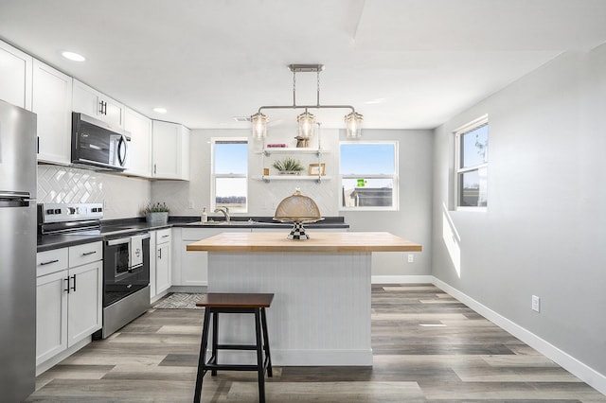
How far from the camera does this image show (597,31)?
6.81ft

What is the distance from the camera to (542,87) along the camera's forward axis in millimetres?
2830

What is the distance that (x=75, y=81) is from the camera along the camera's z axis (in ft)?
10.3

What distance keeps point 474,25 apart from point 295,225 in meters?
1.73

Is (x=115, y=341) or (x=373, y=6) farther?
(x=115, y=341)

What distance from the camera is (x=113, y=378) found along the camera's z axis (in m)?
2.37

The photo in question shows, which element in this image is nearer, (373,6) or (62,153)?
(373,6)

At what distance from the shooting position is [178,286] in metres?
4.61

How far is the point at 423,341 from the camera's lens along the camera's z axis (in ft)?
9.87

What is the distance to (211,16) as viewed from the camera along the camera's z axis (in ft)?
6.97

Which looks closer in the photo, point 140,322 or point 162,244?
point 140,322

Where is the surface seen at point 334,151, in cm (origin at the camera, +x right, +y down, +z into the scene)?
(48, -75, 518)

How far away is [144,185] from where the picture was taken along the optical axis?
5020 millimetres

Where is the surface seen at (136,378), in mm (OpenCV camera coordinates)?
(-1153, 1232, 2369)

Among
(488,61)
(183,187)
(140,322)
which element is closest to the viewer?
(488,61)

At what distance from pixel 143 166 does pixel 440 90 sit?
3680 millimetres

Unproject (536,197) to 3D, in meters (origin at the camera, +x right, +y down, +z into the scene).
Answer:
(1.96, -0.04, 2.86)

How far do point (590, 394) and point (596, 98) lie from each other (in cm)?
194

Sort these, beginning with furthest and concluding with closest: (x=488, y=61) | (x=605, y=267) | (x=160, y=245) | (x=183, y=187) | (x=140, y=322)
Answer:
1. (x=183, y=187)
2. (x=160, y=245)
3. (x=140, y=322)
4. (x=488, y=61)
5. (x=605, y=267)

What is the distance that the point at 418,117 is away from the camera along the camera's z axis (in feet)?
14.9

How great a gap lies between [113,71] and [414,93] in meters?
2.88

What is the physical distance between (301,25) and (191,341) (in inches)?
106

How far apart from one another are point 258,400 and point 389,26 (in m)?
2.40
